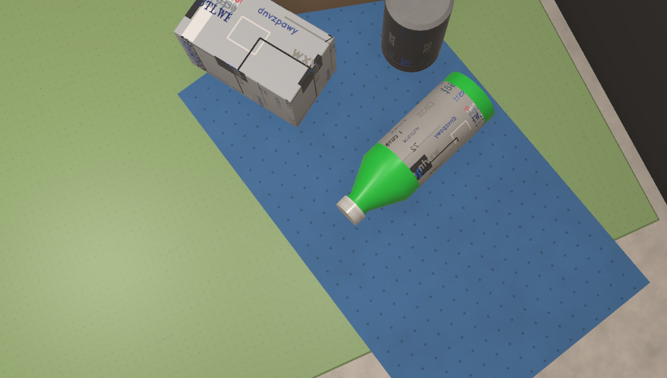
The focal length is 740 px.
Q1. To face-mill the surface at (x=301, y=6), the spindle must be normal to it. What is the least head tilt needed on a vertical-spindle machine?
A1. About 90°

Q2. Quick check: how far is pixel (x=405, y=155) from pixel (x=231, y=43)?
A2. About 8.1 inches

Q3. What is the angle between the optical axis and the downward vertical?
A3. About 11°

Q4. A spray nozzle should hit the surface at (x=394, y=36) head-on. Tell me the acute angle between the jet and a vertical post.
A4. About 90°

